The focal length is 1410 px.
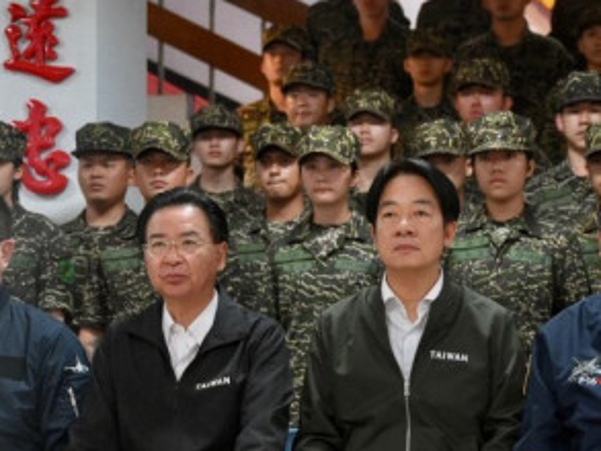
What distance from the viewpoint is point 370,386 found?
340 centimetres

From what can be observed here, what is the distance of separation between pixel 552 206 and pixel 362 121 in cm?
87

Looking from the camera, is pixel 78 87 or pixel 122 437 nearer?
pixel 122 437

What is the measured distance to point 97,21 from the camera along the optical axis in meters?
6.44

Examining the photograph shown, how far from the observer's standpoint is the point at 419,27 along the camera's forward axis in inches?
284

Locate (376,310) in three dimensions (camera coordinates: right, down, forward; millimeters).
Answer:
(189, 212, 3504)

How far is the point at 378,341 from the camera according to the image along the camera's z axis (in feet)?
11.3

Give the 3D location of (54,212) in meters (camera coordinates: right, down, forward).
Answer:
(-1.09, -0.06, 6.37)

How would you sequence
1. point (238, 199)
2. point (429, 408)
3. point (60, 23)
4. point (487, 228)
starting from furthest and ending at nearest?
point (60, 23)
point (238, 199)
point (487, 228)
point (429, 408)

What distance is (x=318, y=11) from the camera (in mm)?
7294

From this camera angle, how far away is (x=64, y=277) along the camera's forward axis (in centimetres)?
502

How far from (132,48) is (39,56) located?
48 cm

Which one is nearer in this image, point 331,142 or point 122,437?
point 122,437

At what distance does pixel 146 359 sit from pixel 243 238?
153 cm

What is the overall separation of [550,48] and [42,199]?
241 centimetres

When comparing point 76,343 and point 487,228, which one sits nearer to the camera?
point 76,343

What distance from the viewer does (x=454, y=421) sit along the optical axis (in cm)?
335

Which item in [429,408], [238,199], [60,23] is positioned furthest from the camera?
[60,23]

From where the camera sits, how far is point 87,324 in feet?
16.1

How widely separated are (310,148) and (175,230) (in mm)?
1320

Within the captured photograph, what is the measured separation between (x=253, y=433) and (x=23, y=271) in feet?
6.37

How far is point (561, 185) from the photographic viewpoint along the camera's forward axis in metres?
5.12

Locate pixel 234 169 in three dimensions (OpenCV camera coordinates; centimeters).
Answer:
(-28, -24, 603)
